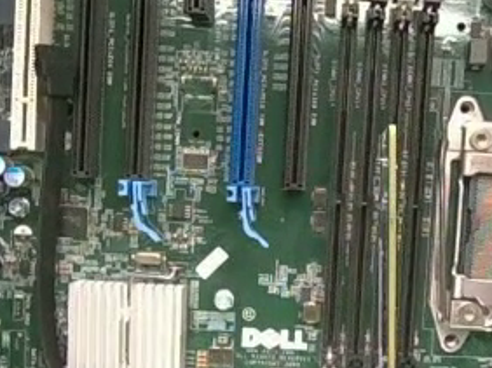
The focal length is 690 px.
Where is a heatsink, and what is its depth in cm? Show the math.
Location: (126, 349)
Edges: (68, 338), (184, 338)
Size in the image = 184 - 68 = 116 px
Actual size ≈ 4.5 cm
Distance from the camera = focal length × actual size / size in the image = 690 × 4.5 / 116 = 26.8 cm
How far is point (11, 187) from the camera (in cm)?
26.9
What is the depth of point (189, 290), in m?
0.28
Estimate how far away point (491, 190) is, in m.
0.28
